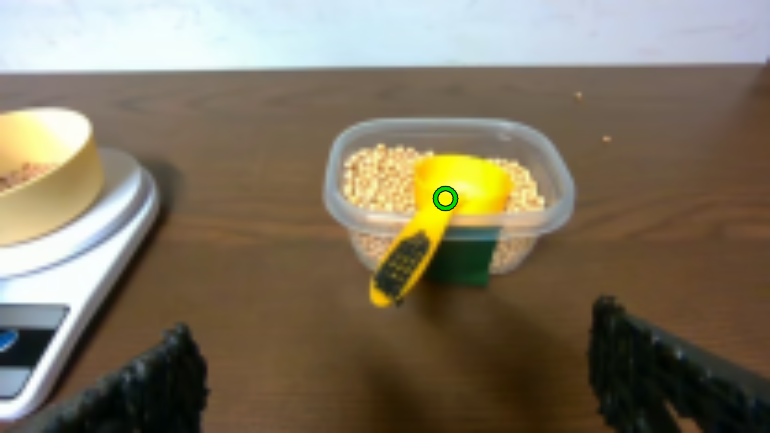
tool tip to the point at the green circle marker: 15 cm.
